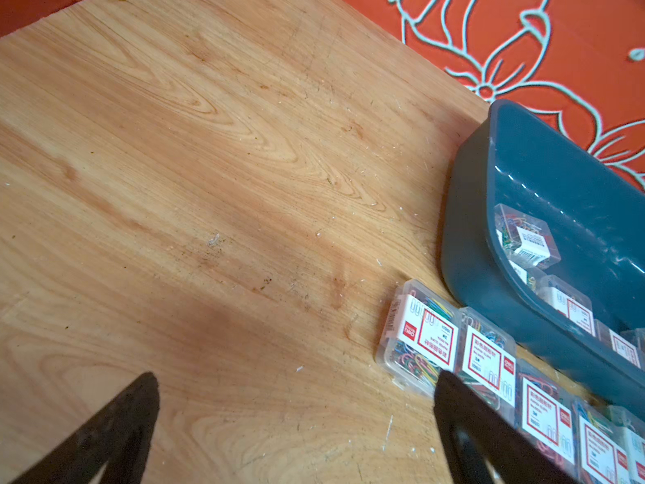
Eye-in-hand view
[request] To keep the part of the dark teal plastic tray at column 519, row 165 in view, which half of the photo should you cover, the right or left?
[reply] left
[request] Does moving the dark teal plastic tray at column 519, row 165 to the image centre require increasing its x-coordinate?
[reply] no
